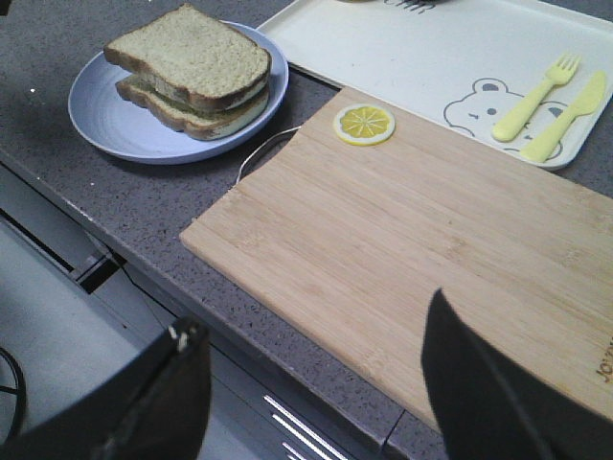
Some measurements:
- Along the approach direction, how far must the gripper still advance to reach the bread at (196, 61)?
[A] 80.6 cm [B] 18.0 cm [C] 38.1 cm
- C
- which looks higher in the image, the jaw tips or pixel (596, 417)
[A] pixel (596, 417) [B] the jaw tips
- B
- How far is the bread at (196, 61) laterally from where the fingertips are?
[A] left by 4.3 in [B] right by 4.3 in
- A
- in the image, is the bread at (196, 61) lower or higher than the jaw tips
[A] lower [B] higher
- B
